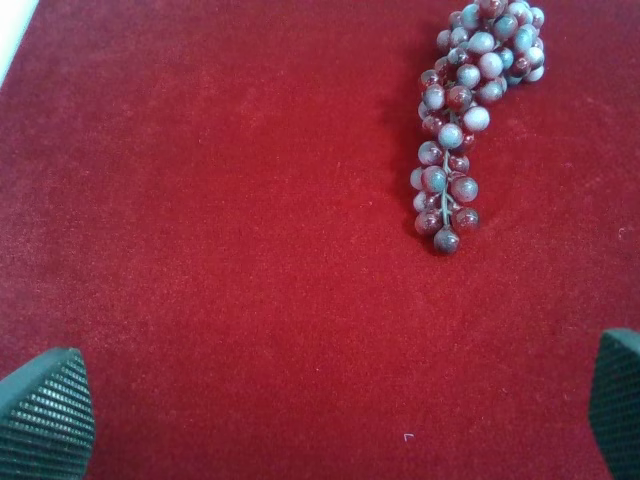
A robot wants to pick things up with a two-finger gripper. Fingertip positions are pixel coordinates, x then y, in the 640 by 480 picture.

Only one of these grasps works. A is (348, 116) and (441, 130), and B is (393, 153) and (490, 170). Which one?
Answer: B

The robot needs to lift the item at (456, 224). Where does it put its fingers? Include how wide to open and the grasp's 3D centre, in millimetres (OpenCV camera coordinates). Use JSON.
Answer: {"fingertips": [[413, 128], [509, 124]], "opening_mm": 72, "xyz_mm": [103, -86, 456]}

